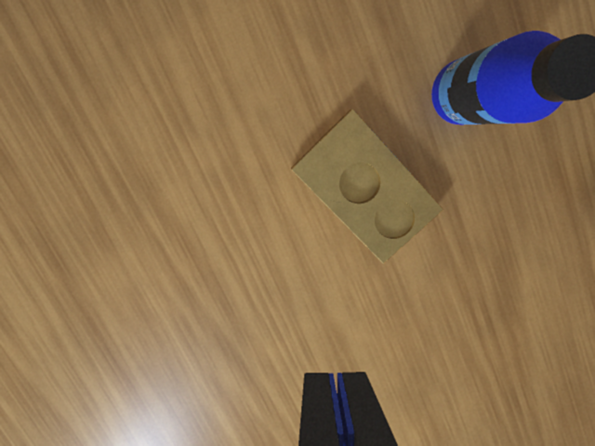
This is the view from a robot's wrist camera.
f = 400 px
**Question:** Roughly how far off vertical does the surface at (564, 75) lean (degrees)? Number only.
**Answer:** 90

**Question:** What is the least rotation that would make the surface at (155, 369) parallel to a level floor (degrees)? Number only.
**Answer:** 0

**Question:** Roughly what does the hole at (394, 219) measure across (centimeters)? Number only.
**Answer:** 3

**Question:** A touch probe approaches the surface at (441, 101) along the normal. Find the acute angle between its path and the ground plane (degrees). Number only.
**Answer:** 0

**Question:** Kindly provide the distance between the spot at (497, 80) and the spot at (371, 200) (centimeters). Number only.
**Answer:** 12

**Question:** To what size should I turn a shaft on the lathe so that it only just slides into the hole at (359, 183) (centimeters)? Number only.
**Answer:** 3

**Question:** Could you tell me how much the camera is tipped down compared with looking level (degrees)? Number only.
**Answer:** 77

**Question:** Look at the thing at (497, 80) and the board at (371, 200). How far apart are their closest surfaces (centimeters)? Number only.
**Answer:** 5

